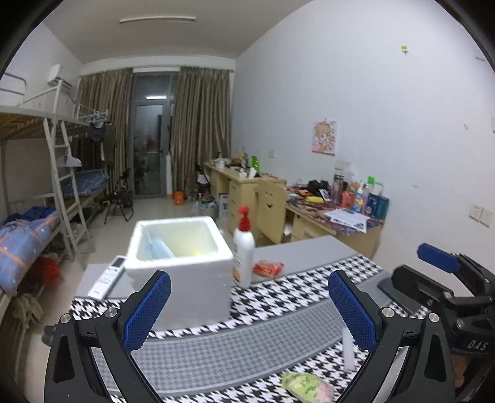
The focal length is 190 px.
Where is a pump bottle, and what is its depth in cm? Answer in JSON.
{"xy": [243, 248], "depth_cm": 41.5}
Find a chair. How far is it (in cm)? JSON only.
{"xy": [272, 205], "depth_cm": 133.5}
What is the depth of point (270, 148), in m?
2.403
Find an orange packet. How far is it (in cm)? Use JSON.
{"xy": [268, 268], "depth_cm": 50.4}
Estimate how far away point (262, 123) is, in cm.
252.7
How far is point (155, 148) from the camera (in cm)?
336.9
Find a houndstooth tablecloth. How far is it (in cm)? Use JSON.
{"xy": [247, 350], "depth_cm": 28.4}
